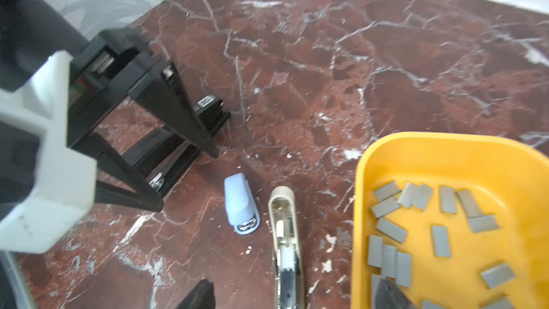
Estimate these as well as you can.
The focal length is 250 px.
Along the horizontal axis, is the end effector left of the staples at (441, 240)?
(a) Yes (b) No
a

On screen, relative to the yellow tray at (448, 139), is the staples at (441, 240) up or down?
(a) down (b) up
a

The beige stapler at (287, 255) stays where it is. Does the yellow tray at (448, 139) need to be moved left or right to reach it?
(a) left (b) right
a

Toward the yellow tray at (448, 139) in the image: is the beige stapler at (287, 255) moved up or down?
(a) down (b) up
b

